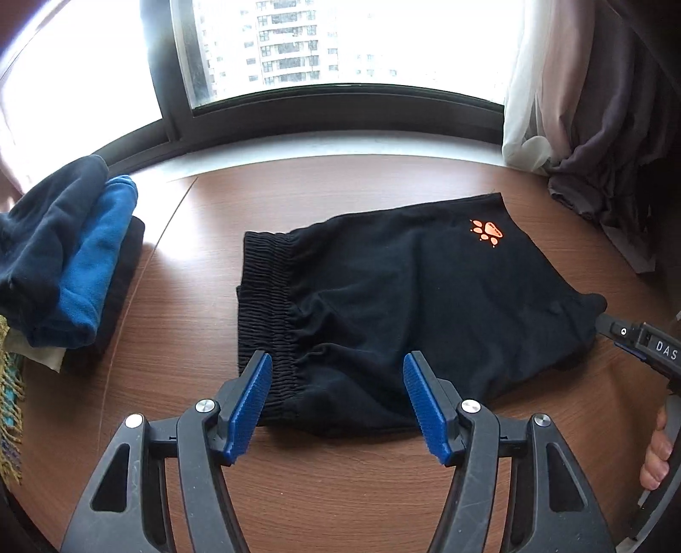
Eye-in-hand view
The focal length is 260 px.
1. Along the viewing direction, how far away is point [521, 135]? I need it in inches. A rough figure will do.
about 13 in
2. Point [230, 267] is how far from point [508, 255]? I need it in inches. A rough figure will do.
about 12 in
3. Q: distance between point [521, 135] and point [459, 224]? I need it in inches. A rough figure will do.
about 11 in
4. What's the camera depth reading for point [230, 267]? I need it in inches. A rough figure will do.
about 10 in
5. i need the depth for point [459, 224]
I need it in inches. A rough figure will do.
about 11 in
6. distance from point [362, 414] to point [444, 306]? I need it in inches. A rough figure will do.
about 5 in
